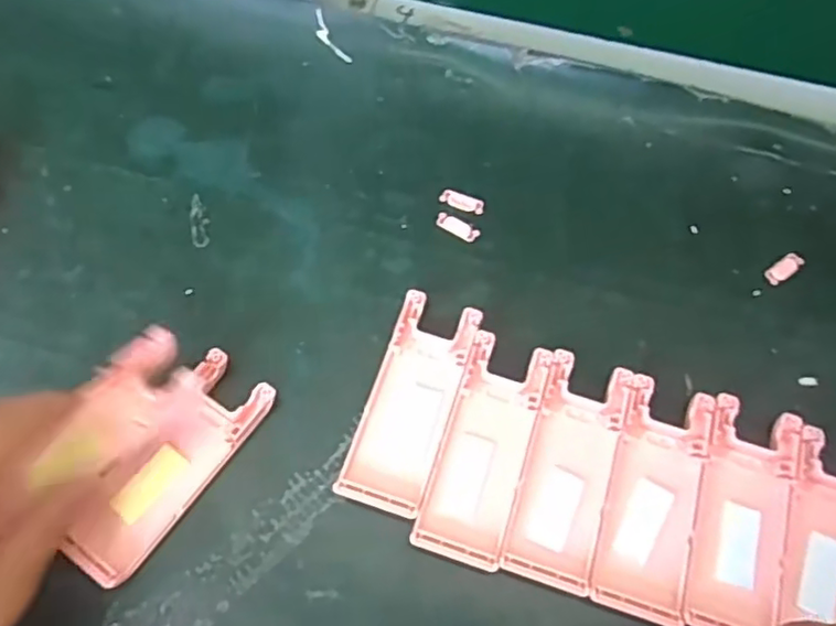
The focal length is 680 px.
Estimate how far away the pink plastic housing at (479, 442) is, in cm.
31.2
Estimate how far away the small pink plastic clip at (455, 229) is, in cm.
36.8
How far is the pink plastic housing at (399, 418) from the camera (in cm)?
32.1
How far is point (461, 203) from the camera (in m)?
0.372
